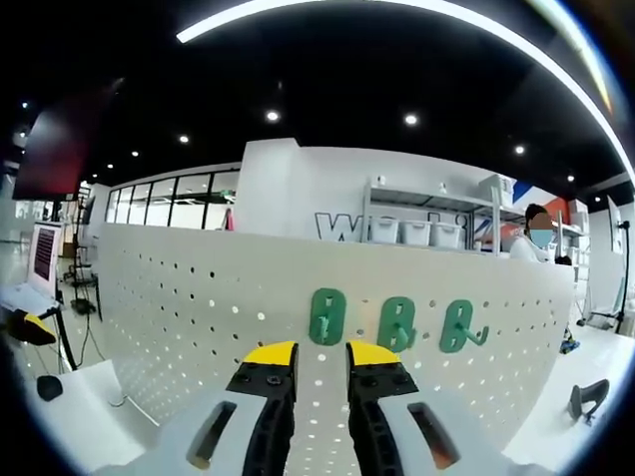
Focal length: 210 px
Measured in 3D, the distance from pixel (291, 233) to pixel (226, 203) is 155.4cm.
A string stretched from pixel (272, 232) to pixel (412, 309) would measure 246.5cm.
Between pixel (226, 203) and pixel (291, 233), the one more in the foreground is pixel (291, 233).
